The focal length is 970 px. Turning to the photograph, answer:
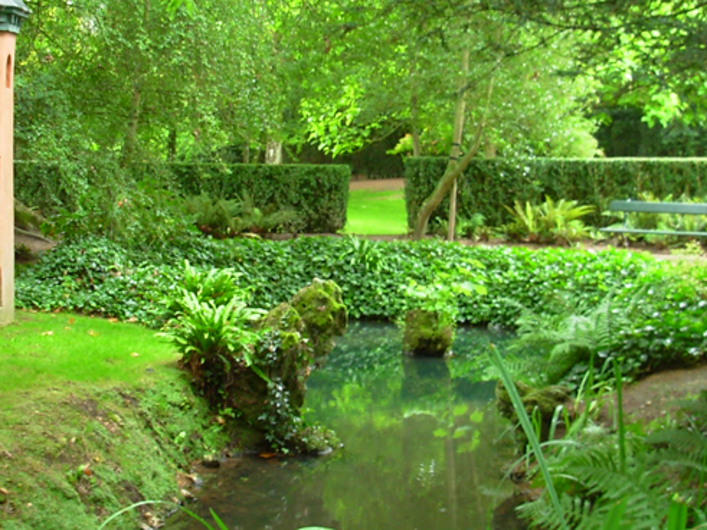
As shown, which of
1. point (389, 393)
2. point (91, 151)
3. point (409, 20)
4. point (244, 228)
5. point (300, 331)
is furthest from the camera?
point (244, 228)

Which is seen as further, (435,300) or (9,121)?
(435,300)

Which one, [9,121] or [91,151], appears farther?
[91,151]

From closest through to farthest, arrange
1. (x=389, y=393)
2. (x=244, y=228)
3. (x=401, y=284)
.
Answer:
(x=389, y=393) < (x=401, y=284) < (x=244, y=228)

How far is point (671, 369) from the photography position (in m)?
8.13

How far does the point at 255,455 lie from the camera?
7.93m

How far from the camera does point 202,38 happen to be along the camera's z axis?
12517 mm

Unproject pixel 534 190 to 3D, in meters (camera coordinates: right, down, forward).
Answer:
(3.58, -1.48, 19.44)

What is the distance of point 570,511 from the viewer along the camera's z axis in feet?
15.0

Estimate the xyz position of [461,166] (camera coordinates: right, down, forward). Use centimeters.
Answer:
(185, -170, 1674)

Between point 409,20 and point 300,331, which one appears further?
point 300,331

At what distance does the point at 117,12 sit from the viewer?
1211 centimetres

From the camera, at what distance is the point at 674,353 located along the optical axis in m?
8.24

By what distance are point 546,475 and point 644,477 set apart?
1.62 metres

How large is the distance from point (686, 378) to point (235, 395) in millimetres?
3613

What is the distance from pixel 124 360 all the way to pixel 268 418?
1.37 metres

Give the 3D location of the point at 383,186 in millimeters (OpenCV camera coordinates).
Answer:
(970, -2558, 31492)

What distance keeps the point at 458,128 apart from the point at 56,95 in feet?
25.9

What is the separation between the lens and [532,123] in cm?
1783

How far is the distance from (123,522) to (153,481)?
0.64m

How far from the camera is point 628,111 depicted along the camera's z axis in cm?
3086

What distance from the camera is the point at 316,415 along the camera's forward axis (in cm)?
920

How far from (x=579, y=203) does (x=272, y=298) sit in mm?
8875
